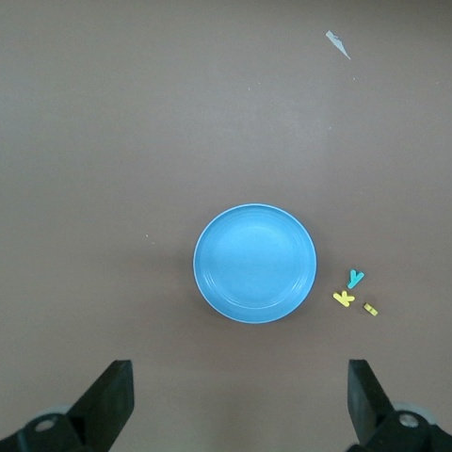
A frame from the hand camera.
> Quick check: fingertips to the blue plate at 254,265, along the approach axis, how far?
44.2 cm
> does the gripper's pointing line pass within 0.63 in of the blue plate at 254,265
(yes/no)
no
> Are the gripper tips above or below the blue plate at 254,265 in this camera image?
below
